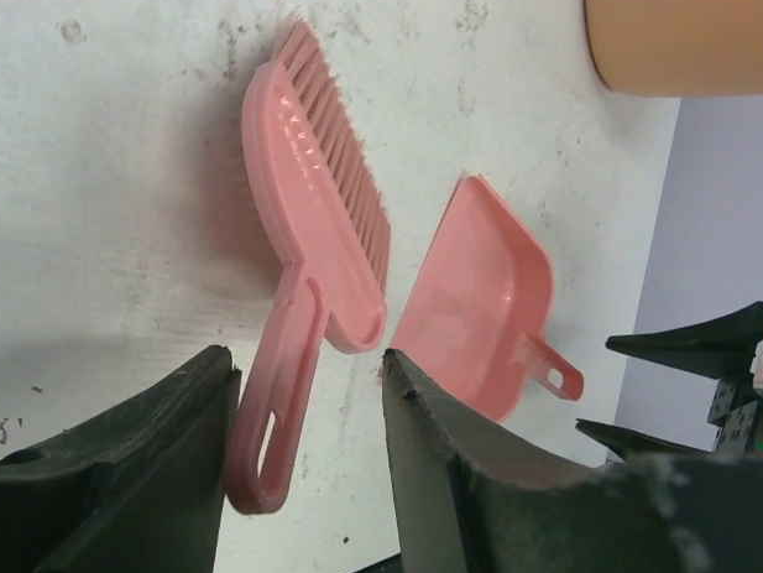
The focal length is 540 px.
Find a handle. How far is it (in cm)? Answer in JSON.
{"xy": [275, 397], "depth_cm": 13.0}
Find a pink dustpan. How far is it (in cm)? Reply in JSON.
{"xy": [471, 323], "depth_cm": 38.4}
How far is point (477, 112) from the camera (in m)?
0.345
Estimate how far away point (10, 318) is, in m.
0.169
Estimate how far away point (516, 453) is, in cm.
7.7
